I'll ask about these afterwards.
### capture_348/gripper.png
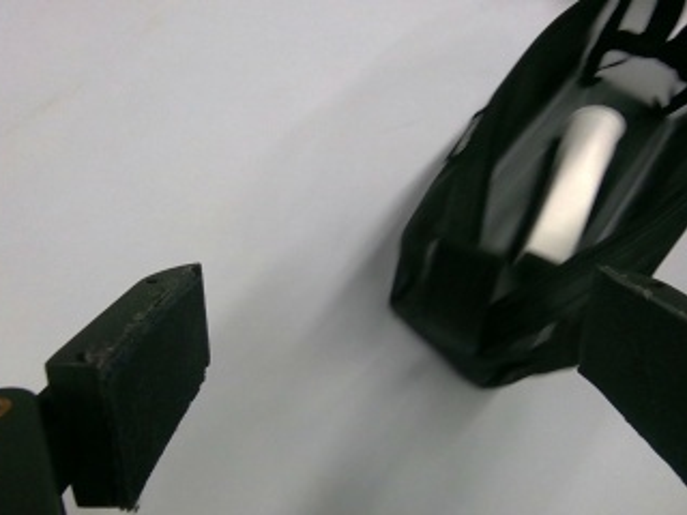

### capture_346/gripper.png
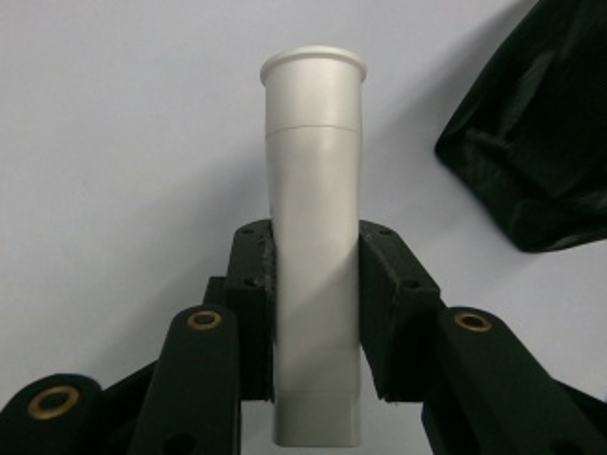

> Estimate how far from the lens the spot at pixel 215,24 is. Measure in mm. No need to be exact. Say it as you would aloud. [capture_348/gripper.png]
two hundred eighty-six millimetres
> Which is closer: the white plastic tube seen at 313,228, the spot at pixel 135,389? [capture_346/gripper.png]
the spot at pixel 135,389
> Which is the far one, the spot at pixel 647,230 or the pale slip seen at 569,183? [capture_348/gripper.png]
the pale slip seen at 569,183
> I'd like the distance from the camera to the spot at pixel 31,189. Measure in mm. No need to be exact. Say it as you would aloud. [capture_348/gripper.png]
two hundred thirty-two millimetres
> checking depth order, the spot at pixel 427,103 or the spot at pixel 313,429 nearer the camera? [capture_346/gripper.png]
the spot at pixel 313,429
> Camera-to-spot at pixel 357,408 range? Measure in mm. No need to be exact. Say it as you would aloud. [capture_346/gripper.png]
ninety-one millimetres
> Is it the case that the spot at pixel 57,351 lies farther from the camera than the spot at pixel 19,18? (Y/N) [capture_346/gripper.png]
N
